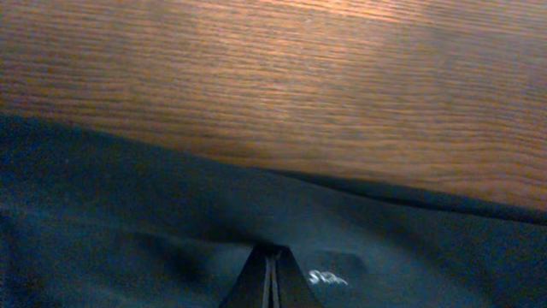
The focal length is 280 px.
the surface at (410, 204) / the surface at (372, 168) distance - 27 millimetres
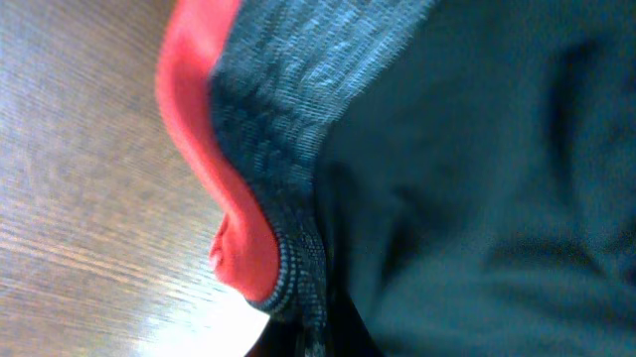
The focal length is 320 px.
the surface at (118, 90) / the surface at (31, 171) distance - 36 millimetres
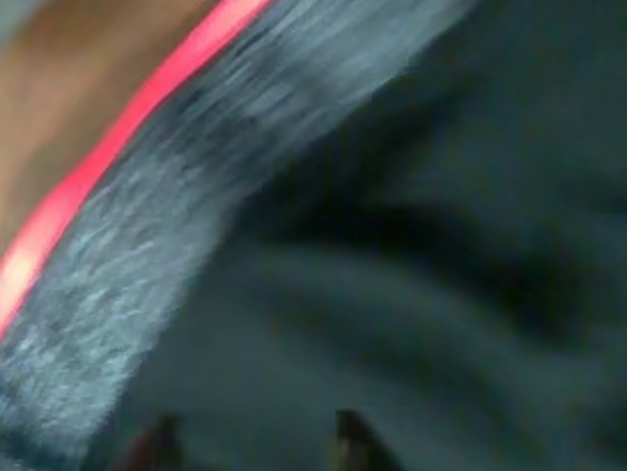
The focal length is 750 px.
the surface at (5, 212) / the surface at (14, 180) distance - 10 millimetres
